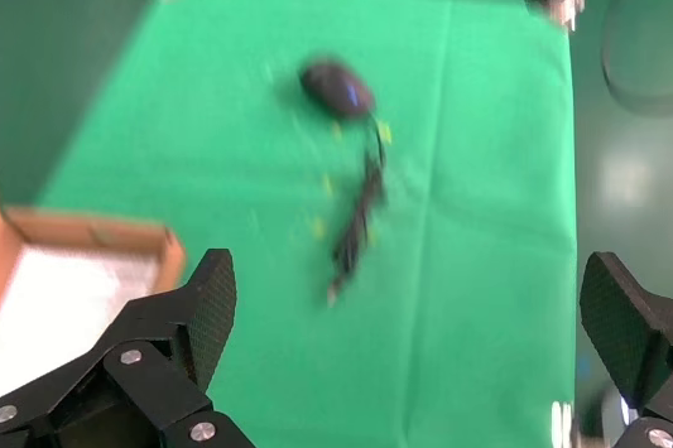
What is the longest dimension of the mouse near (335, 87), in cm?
About 9.3 cm, I think.
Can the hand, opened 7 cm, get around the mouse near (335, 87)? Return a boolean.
True
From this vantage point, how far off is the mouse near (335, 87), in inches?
It's roughly 24.4 in from the lens.
